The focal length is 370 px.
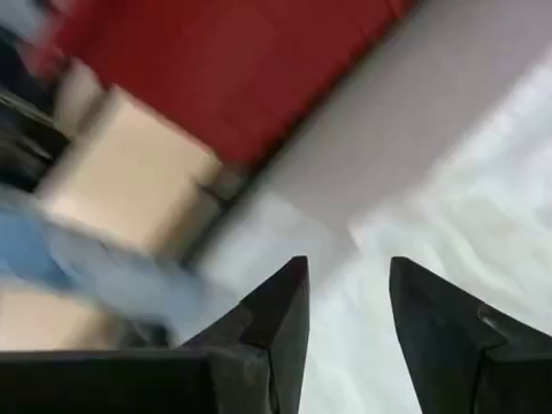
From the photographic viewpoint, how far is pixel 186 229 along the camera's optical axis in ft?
1.58

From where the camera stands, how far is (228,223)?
436mm

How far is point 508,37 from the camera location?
0.847ft

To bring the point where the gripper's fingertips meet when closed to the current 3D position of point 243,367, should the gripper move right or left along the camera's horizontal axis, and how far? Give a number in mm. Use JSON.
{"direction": "left", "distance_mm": 25}

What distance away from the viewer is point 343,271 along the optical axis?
280mm

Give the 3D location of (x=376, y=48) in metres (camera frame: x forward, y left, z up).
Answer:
(0.372, -0.103, 0.162)

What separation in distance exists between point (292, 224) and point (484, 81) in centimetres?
19.8

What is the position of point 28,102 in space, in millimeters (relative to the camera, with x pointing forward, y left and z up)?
(2658, 1652, 697)

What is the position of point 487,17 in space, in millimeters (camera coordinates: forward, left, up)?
(281, -169, 152)

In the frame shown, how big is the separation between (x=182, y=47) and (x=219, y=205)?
0.565 feet

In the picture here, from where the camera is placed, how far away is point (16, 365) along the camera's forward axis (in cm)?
3.8

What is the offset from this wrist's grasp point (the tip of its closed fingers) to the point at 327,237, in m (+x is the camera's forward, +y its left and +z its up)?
(0.201, -0.022, -0.006)

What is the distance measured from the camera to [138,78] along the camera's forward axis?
0.33 metres

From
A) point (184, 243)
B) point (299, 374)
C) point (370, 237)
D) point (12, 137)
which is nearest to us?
point (299, 374)

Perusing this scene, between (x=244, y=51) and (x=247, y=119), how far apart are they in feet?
0.23

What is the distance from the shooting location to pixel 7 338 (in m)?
0.78

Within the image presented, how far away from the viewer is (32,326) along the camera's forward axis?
27.89 inches

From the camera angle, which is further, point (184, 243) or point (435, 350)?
point (184, 243)

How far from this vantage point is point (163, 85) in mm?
341

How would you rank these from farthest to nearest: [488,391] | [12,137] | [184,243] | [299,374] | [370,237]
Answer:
[12,137]
[184,243]
[370,237]
[299,374]
[488,391]

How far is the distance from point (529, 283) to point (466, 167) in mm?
89

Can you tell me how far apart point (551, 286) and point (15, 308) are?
3.226 ft

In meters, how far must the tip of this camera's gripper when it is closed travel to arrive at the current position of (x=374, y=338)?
0.15

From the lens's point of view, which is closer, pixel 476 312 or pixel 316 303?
pixel 476 312

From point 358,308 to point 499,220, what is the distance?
11.0 centimetres

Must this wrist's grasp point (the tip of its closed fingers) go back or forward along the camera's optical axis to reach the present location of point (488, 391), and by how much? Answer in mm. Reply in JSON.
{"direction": "back", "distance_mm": 55}

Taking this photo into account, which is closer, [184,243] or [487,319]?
[487,319]
